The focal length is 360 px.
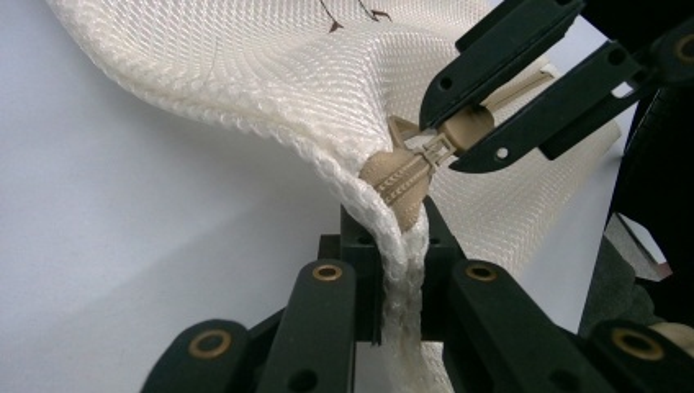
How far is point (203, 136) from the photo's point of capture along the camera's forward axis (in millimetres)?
121

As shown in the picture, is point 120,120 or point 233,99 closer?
point 233,99

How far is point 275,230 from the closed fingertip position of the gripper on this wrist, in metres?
0.034

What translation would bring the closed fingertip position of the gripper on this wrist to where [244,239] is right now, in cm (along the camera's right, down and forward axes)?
(-4.3, 0.7, 0.2)

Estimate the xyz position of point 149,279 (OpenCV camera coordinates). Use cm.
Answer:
(-5.5, 2.3, 9.8)

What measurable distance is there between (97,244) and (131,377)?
3.7 centimetres

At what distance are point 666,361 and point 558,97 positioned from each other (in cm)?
5.1

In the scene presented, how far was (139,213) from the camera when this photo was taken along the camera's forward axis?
10.6 cm

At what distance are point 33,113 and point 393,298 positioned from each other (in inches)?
4.75

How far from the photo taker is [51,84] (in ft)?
0.378

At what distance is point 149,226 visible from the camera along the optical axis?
105 millimetres

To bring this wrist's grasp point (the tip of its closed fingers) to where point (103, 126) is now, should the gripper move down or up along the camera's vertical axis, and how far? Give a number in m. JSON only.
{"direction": "up", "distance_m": 0.030}

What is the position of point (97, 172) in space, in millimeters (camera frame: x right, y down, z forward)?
(-76, -7, 107)

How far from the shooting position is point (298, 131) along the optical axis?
0.268 feet

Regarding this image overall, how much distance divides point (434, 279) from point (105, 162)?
103 mm

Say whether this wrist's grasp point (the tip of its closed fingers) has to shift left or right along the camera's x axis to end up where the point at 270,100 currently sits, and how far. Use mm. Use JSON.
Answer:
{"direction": "left", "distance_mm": 27}

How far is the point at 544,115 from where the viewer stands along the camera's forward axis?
7.3 cm

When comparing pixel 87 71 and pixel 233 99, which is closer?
pixel 233 99

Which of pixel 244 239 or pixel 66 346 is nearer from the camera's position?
pixel 66 346

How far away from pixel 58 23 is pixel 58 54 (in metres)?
0.016

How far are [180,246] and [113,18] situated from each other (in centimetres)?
7.1

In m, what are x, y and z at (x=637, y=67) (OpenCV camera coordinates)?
(0.058, -0.026, 0.070)

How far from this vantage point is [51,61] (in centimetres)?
11.9

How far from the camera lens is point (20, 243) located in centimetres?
9.0

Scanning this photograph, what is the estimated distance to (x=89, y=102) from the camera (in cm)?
11.7
